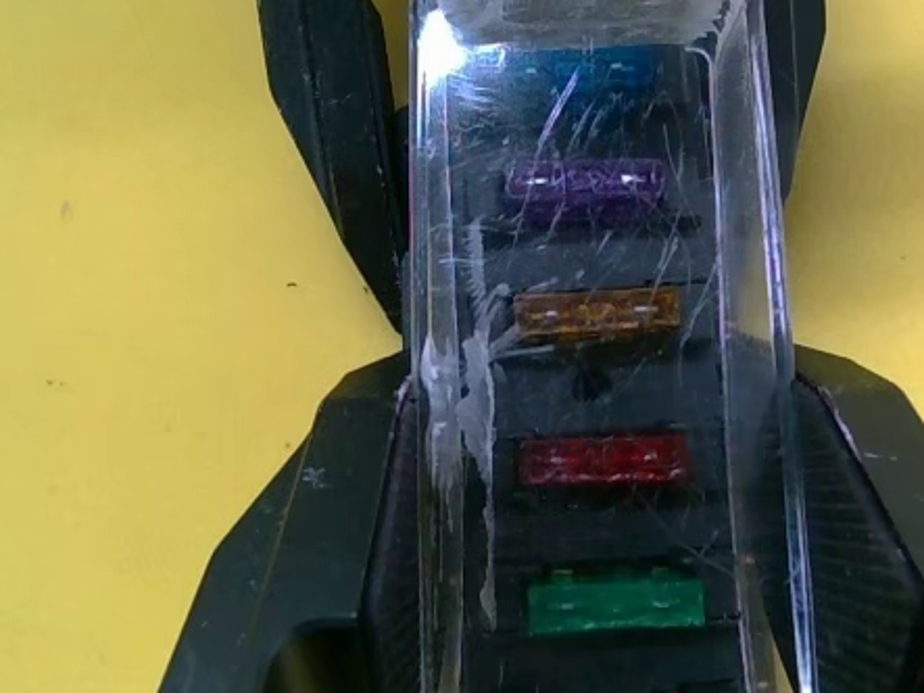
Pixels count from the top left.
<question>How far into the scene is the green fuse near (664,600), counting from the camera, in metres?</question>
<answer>0.082 metres</answer>
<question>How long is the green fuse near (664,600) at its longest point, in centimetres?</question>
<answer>1.8 centimetres</answer>
